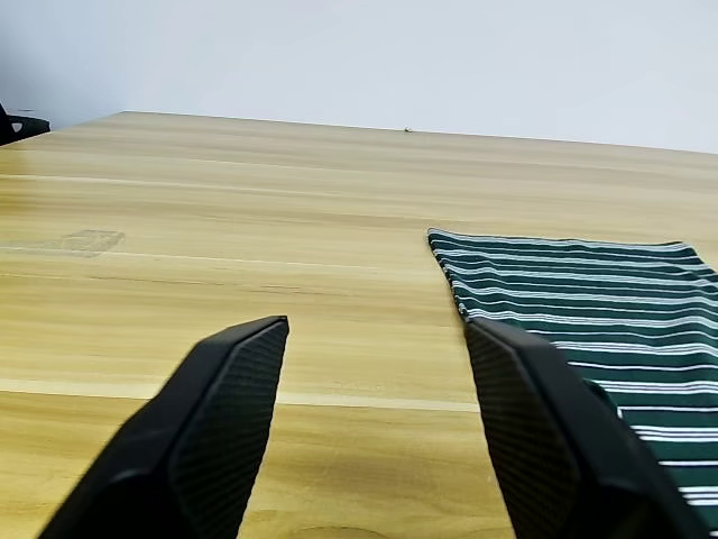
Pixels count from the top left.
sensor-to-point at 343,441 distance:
0.179 m
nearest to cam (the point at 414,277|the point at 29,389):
The point at 29,389
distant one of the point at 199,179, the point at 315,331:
The point at 199,179
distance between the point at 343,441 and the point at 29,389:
0.176 m
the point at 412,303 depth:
0.279 m
